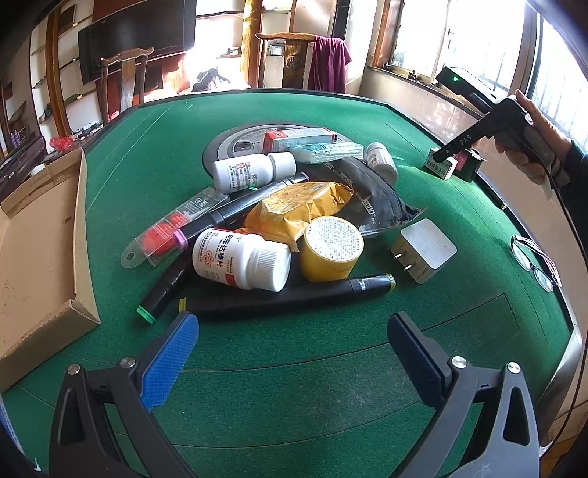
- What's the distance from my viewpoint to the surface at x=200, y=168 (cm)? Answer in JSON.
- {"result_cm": 24.1}
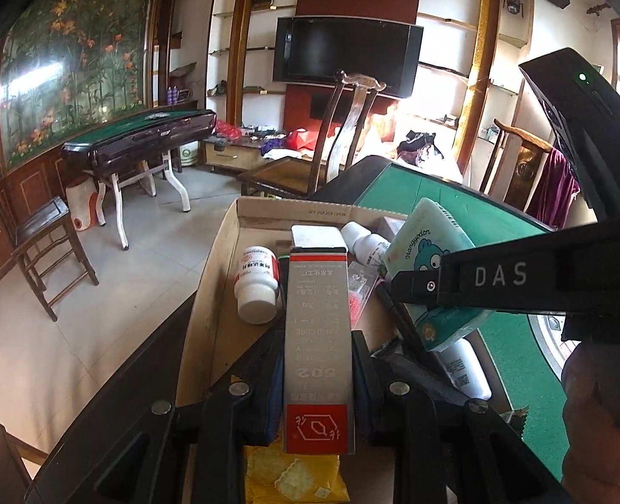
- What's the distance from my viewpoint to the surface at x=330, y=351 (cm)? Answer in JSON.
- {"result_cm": 9.7}
